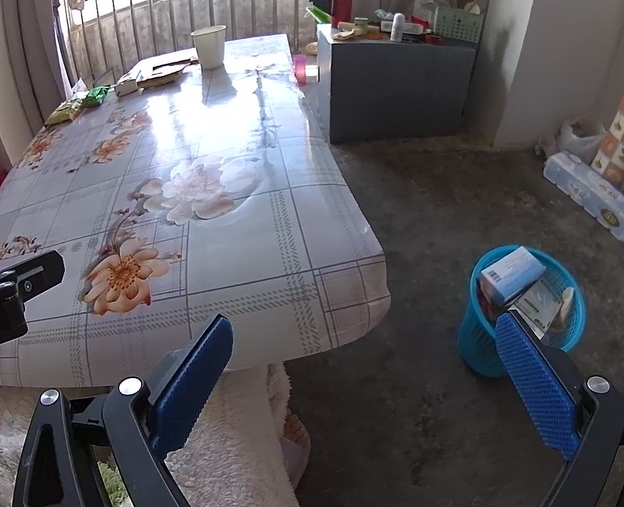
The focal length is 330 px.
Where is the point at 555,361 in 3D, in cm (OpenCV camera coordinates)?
(6.5, 3.2, 6.8)

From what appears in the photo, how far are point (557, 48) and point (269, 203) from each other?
129.3 cm

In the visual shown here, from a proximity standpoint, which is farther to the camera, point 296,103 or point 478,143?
point 478,143

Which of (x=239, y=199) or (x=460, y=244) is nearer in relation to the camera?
(x=239, y=199)

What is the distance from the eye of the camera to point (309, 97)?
1466 mm

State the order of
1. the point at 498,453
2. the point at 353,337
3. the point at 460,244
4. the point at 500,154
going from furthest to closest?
the point at 500,154, the point at 460,244, the point at 498,453, the point at 353,337

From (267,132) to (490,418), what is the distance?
676 millimetres

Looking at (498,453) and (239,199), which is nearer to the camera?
(239,199)

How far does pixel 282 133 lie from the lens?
1.226ft

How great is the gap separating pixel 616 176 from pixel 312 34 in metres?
2.094

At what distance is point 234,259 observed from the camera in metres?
0.254

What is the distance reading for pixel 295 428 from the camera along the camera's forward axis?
54.6cm

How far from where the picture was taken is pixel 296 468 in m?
0.504

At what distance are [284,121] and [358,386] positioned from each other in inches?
20.45

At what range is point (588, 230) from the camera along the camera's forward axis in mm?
851

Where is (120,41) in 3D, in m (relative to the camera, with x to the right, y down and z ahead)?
(-1.504, -1.477, 1.723)

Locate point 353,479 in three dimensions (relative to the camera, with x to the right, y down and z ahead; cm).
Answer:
(5.9, 43.3, 51.2)

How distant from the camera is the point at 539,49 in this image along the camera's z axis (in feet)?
2.634

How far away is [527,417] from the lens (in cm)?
53.2

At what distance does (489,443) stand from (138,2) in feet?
9.355

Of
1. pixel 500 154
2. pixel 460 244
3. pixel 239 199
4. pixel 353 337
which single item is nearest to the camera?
pixel 353 337

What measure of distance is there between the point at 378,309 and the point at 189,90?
0.506 meters

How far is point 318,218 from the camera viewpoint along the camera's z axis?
0.276 m
